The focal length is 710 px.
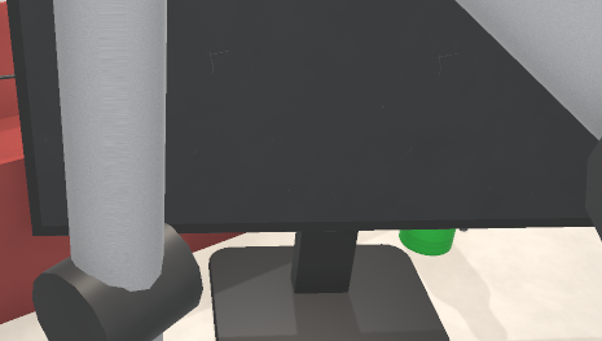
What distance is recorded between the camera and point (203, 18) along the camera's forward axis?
1.774 feet

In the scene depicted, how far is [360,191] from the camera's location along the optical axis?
2.143 ft

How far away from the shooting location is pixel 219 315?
0.680 metres

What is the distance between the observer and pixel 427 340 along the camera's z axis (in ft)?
2.246

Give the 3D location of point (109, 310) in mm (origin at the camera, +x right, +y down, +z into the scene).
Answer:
(-120, 87, 438)

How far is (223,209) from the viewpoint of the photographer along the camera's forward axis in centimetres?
63.8

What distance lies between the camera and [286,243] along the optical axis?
2.640ft

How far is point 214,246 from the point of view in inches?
30.89

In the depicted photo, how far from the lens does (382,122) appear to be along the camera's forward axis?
2.029 feet

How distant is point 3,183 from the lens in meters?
0.584
